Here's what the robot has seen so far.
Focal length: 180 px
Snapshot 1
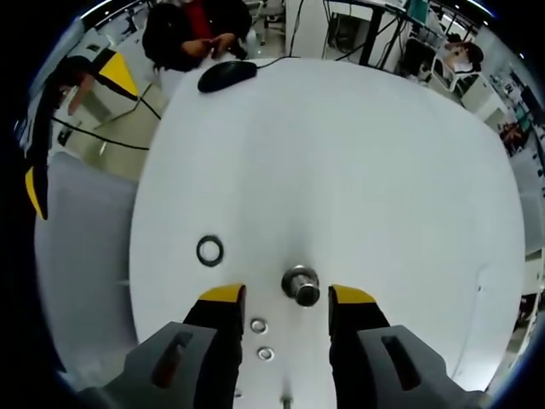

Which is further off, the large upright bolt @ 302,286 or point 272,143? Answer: point 272,143
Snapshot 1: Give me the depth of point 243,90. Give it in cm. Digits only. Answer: 24.6
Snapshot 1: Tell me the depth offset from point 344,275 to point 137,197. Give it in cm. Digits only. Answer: 3.1
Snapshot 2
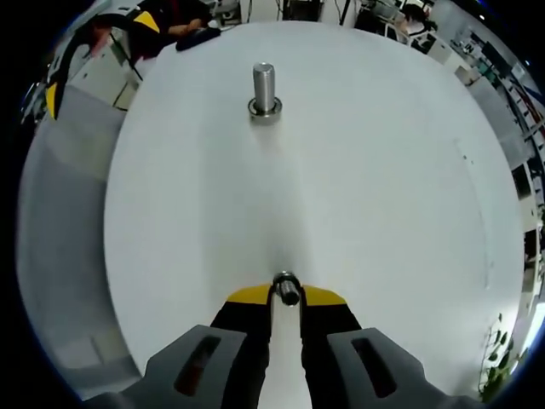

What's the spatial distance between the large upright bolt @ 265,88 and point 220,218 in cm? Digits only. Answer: 12.5
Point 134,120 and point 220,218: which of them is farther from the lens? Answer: point 134,120
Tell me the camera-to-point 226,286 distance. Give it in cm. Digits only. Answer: 14.1
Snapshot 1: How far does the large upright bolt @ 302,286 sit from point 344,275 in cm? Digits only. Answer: 8.3
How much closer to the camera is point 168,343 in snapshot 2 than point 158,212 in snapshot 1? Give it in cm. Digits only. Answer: 7.5
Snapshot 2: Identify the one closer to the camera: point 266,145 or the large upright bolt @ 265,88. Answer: large upright bolt @ 265,88
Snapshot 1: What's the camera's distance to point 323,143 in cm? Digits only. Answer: 21.4
